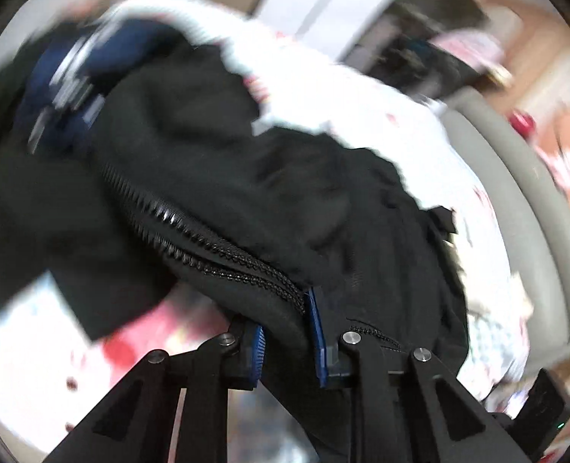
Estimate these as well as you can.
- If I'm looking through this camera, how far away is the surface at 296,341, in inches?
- ~3.7 inches
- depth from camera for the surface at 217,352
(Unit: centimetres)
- ~6.7 centimetres
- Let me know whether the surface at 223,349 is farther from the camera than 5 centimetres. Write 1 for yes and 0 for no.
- 1
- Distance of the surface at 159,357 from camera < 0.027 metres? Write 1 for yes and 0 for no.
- 0
